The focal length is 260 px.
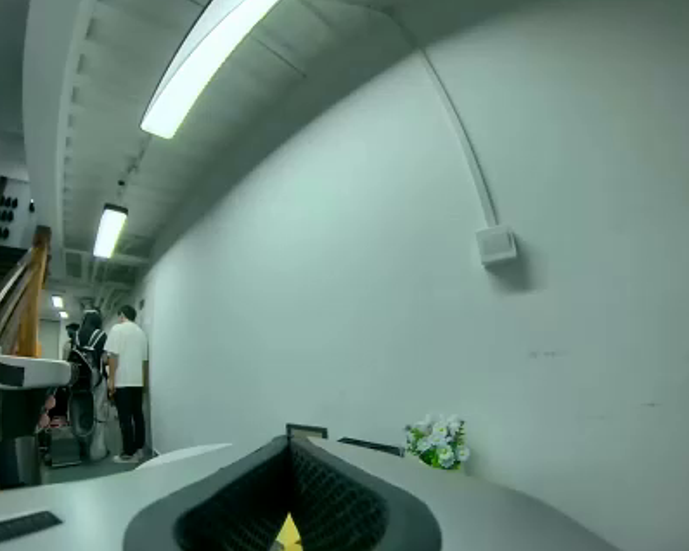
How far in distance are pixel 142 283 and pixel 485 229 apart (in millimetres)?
3937

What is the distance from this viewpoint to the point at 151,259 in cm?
286.2

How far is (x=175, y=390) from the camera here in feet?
5.73

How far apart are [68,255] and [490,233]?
4613mm

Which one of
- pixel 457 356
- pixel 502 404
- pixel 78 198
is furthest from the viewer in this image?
pixel 78 198

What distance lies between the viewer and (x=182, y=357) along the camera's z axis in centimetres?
172.7

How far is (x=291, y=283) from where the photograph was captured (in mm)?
1087

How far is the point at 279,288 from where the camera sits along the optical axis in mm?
1130

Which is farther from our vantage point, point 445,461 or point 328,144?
point 328,144

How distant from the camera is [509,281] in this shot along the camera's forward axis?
618mm

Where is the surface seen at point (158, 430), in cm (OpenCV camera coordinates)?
(-187.0, 156.8, 194.9)

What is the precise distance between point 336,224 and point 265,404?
2.751 feet

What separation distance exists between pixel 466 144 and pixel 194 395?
2.01m

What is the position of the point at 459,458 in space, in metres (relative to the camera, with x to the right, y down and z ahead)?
(0.268, 0.384, 0.479)

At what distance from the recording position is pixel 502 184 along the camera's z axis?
0.67m

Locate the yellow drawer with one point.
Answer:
[288, 543]

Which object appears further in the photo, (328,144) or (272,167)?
(272,167)

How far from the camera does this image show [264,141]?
57.55 inches
